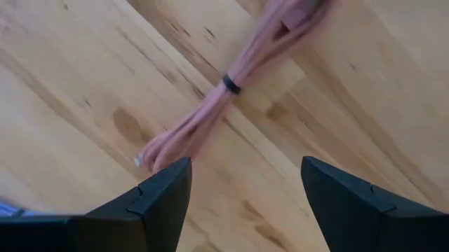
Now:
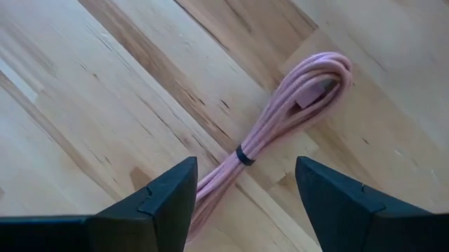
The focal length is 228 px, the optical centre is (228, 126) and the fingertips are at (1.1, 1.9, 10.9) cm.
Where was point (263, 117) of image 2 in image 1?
[249, 43]
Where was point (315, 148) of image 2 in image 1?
[302, 77]
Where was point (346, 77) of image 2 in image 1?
out of view
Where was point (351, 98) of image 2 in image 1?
[339, 18]
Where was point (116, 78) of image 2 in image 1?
[90, 9]
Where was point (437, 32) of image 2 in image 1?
out of view
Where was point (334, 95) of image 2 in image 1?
[322, 16]
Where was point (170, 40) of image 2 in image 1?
out of view
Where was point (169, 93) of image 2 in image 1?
[150, 24]
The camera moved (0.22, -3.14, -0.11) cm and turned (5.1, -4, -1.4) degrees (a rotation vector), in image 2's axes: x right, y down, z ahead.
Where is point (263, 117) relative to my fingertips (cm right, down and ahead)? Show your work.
Same point in image 1: (249, 43)
Lens distortion: small
Without the rotation = (249, 43) rotated by (-5.1, 4, 1.4) degrees = (266, 65)
Shift in y = 65 − 117 = -52 px
Pixels from centre = 65 − 126 = -61 px
Depth = (focal length × move down − pixels from centre × move ahead) / shift = (228 × (-3.14) − (-61) × (-0.11)) / (-52) = (-715.92 − 6.71) / (-52) = -722.63 / (-52) = 13.9 cm
Right of the camera = (x − centre x) × depth / focal length = (263 − 228) × 13.9 / 228 = 2.1 cm
Down from the camera = (y − centre y) × depth / focal length = (117 − 126) × 13.9 / 228 = -0.5 cm
Offset = (right, down, depth) − fingertips = (2.1, -0.5, 13.9) − (1.1, 1.9, 10.9) = (1.0, -2.4, 3.0) cm
Between the fingers? no
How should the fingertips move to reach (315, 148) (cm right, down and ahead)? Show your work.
Same point in image 1: (302, 77)
Lens distortion: small
Without the rotation = (302, 77) rotated by (-5.1, 4, 1.4) degrees = (320, 99)
Shift in y = 99 − 148 = -49 px
Pixels from centre = 99 − 126 = -27 px
Depth = (focal length × move down − pixels from centre × move ahead) / shift = (228 × (-3.14) − (-27) × (-0.11)) / (-49) = (-715.92 − 2.97) / (-49) = -718.89 / (-49) = 14.7 cm
Right of the camera = (x − centre x) × depth / focal length = (315 − 228) × 14.7 / 228 = 5.6 cm
Down from the camera = (y − centre y) × depth / focal length = (148 − 126) × 14.7 / 228 = 1.4 cm
Offset = (right, down, depth) − fingertips = (5.6, 1.4, 14.7) − (1.1, 1.9, 10.9) = (4.5, -0.5, 3.8) cm
Between the fingers? no
